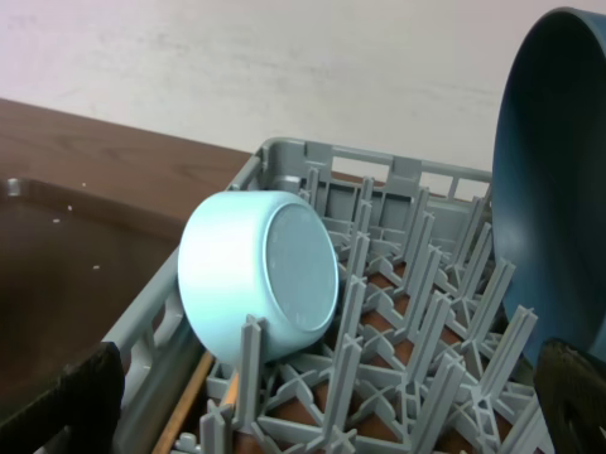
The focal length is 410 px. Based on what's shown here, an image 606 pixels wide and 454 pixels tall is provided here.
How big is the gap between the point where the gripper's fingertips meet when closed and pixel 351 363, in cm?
13.8

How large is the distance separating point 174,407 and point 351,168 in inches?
12.22

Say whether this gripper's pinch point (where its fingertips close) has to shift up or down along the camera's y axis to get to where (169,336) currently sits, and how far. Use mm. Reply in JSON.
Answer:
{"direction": "down", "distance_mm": 22}

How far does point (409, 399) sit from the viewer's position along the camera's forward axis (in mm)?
268

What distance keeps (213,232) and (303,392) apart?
0.397 ft

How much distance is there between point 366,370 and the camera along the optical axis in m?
0.287

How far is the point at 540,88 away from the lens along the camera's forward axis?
0.873ft

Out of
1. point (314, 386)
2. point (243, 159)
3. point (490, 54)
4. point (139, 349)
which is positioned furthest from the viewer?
point (243, 159)

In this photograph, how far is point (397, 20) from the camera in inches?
20.20

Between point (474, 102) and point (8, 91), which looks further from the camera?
point (8, 91)

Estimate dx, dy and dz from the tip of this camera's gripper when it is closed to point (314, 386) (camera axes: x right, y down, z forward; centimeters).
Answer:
(0.3, 7.6, 18.8)

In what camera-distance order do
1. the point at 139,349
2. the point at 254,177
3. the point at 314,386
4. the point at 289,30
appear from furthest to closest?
the point at 289,30 > the point at 254,177 > the point at 314,386 > the point at 139,349

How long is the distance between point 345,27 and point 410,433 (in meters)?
0.484

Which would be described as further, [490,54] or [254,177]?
[490,54]

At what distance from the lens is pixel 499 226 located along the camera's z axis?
31.4cm

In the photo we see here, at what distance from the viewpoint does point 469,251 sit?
1.375 feet

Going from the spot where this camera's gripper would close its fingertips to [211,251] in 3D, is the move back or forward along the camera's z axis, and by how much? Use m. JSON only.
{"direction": "forward", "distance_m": 0.135}

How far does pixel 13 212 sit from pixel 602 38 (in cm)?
51.0

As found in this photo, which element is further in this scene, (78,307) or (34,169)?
(34,169)

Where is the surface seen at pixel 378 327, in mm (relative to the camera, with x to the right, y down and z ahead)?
(63, 83, 338)

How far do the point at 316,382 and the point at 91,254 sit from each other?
0.248 m

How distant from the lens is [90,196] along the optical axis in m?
0.464

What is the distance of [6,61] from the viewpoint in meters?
0.716

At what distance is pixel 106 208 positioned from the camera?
45.6 cm

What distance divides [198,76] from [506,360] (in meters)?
0.564

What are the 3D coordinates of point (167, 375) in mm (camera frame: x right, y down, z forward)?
(-72, 79, 222)

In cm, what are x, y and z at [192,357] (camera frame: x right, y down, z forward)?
(-6.7, 8.0, 25.6)
